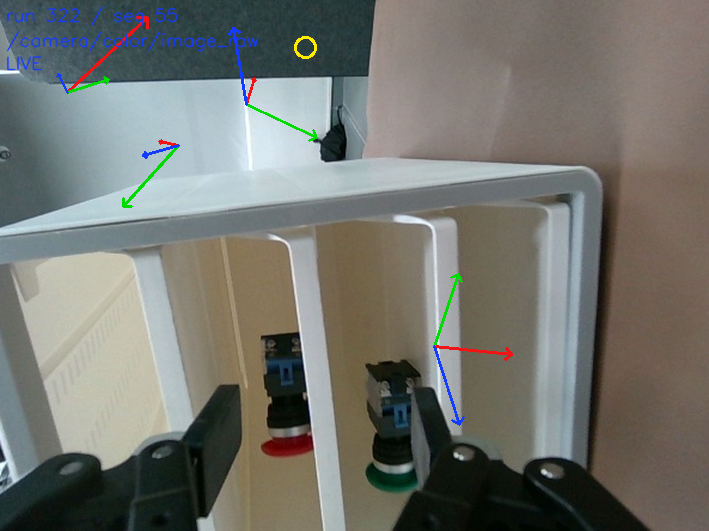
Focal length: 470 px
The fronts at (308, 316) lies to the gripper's left.
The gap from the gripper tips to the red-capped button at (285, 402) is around 15.0 cm.
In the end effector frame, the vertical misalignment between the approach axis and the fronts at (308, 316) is 2.6 cm up.
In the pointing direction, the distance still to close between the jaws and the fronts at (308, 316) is 5.5 cm.
